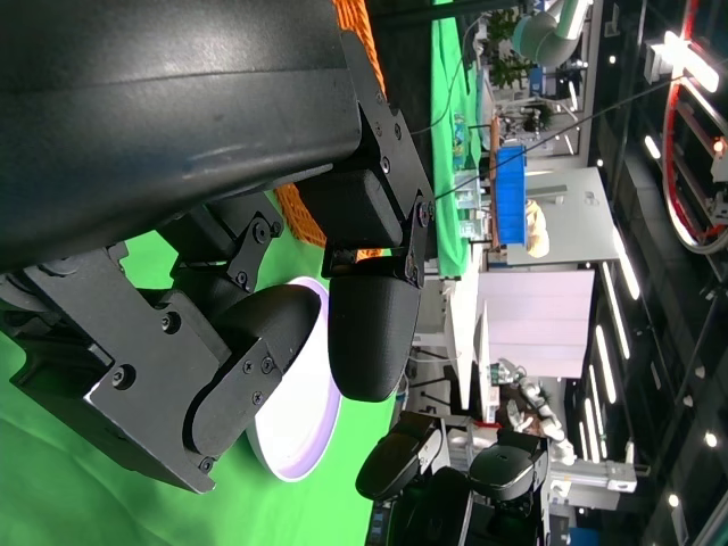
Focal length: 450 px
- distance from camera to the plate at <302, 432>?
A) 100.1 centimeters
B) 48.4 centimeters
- B)
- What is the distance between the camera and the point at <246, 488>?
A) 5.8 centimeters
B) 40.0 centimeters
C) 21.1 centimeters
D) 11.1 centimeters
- B)
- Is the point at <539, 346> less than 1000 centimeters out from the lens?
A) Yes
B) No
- A)
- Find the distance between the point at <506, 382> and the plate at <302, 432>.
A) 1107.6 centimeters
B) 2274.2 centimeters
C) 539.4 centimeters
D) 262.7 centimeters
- D)
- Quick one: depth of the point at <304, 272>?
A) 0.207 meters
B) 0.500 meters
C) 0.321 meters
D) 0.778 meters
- B)
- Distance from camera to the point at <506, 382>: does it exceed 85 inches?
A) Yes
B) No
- A)
